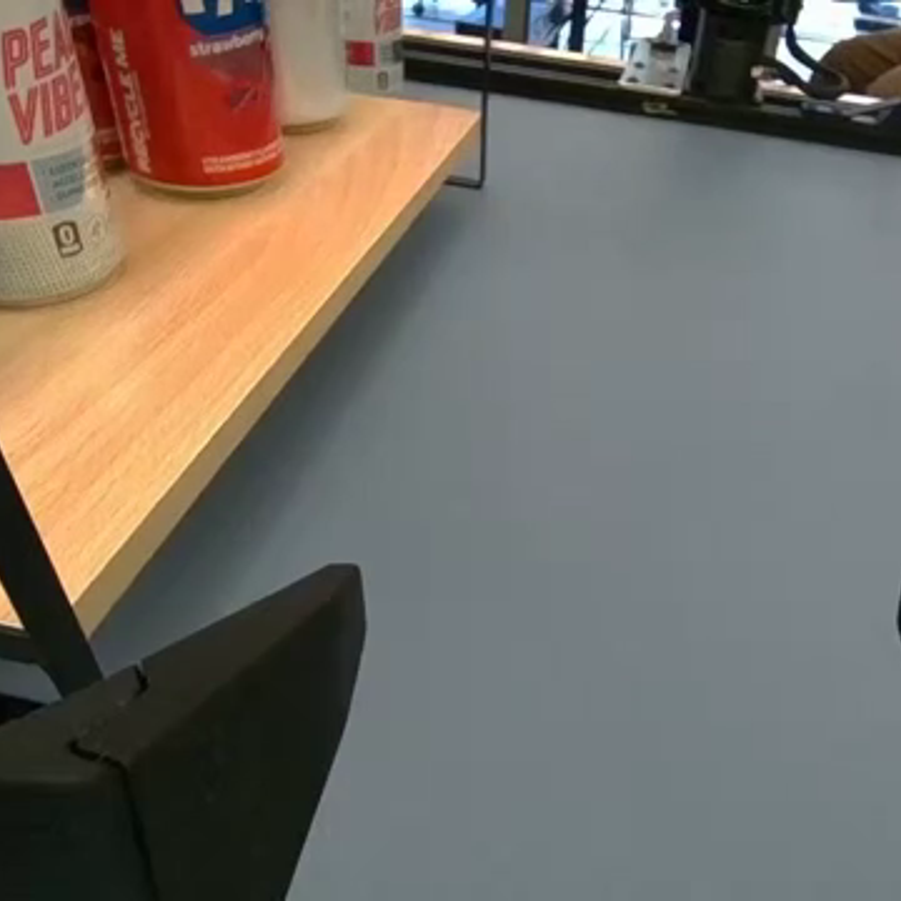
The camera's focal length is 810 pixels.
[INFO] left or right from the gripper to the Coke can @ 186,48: left
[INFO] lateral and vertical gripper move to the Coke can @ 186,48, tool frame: left: 15.8 cm, then up: 9.9 cm
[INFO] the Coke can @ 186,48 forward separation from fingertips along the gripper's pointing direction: 25.5 cm
